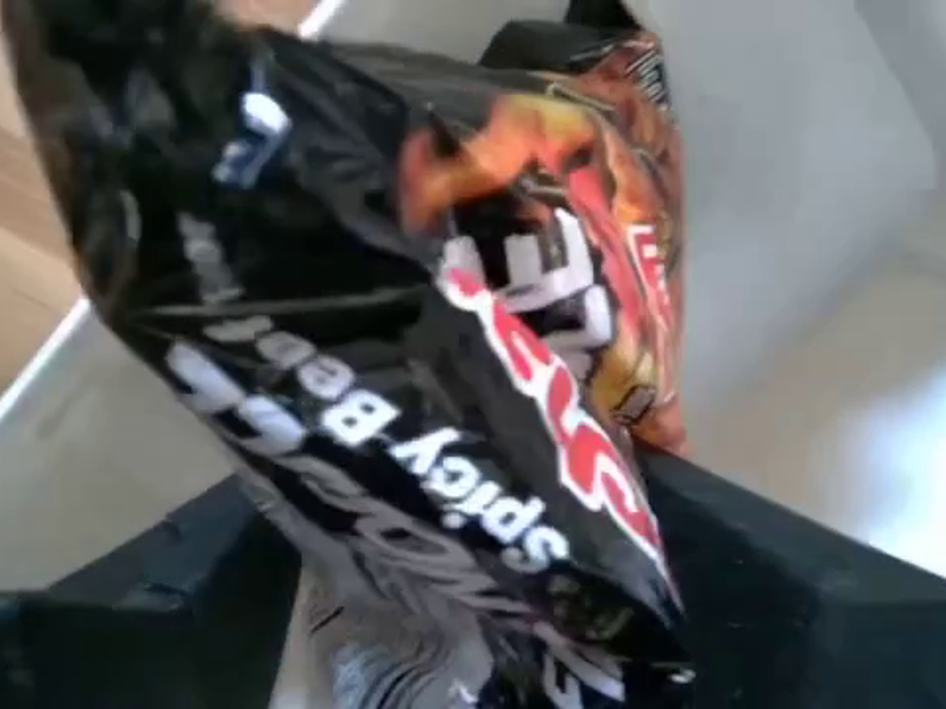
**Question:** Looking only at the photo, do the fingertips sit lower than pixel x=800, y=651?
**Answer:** no

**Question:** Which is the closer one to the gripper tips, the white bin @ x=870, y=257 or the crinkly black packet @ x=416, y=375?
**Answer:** crinkly black packet

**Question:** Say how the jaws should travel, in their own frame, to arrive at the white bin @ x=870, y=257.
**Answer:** right: 9.8 cm / up: 2.5 cm / forward: 5.3 cm

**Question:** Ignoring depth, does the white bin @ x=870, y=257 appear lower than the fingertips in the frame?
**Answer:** no

